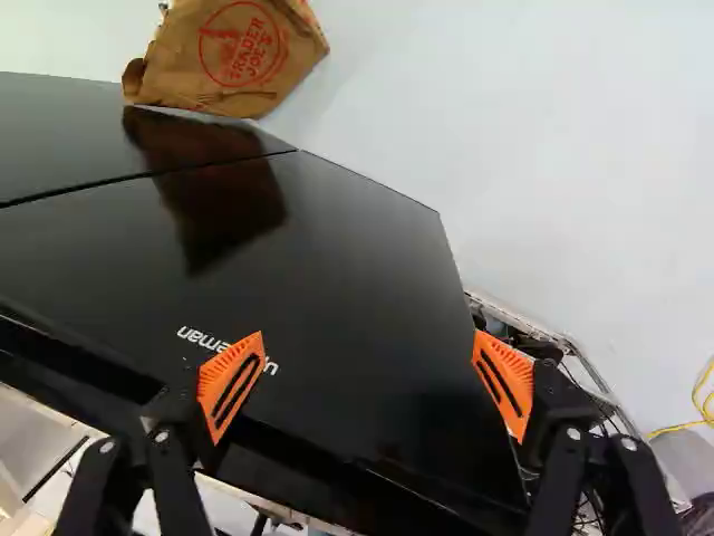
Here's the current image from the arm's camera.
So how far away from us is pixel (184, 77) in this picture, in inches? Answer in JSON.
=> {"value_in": 21.3}
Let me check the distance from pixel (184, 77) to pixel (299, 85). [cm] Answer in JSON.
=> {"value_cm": 30.4}
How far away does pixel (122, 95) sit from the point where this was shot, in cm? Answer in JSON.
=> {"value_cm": 53.1}
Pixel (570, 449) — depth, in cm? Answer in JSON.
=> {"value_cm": 9.8}
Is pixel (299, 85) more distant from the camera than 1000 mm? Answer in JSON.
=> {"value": false}
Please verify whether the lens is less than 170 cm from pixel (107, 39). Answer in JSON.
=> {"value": true}
